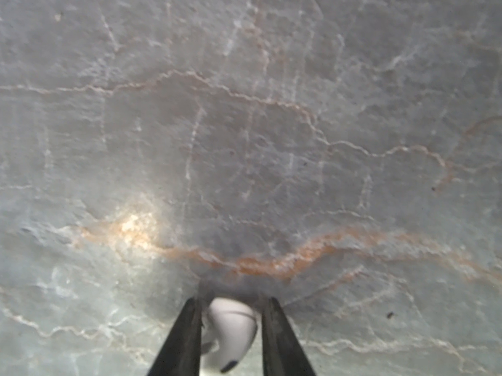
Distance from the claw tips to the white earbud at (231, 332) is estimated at 0.007 meters.
